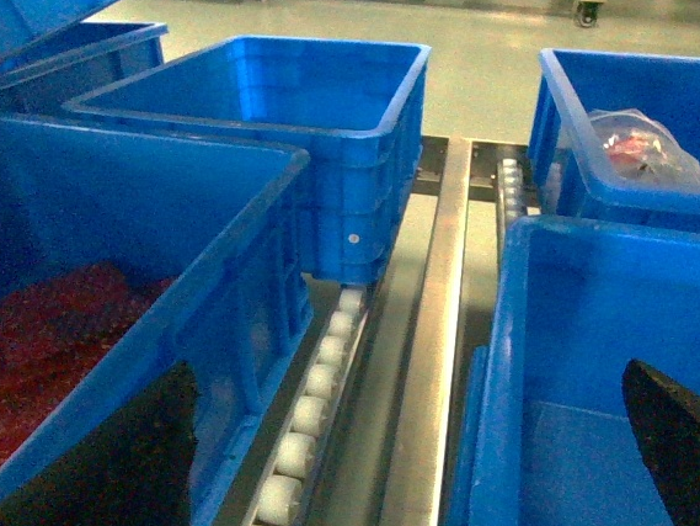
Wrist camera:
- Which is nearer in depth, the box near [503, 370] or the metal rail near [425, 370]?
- the box
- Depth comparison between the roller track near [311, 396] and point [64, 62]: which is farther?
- point [64, 62]
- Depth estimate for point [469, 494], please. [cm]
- 18.0 centimeters
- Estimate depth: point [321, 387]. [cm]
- 42.4 centimeters
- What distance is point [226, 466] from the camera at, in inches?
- 13.4 inches
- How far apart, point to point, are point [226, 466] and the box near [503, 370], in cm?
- 22.0 centimeters
